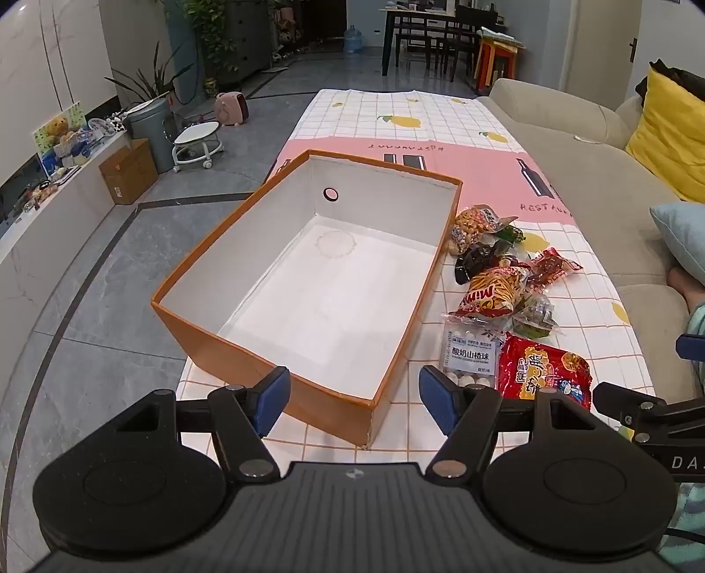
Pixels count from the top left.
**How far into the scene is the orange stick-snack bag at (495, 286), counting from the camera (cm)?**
33.5 cm.

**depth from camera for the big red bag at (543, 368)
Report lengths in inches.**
11.7 in.

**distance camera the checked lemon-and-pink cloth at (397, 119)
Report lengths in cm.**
78.7 cm.

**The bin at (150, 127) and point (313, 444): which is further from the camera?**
The bin at (150, 127).

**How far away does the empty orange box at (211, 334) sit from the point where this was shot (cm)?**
23.0 cm.

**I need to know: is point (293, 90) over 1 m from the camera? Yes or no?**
Yes.

